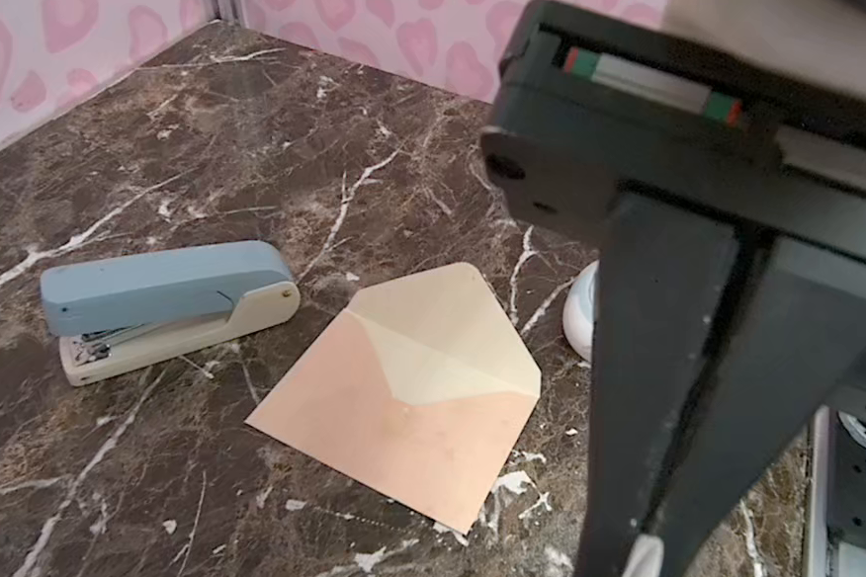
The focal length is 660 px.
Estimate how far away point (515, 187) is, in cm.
12.5
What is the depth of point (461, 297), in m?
0.523
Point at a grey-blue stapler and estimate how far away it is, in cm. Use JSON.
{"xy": [166, 306], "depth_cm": 42.7}
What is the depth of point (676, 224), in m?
0.102
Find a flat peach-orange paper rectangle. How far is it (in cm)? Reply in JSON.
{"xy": [403, 410], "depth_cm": 44.7}
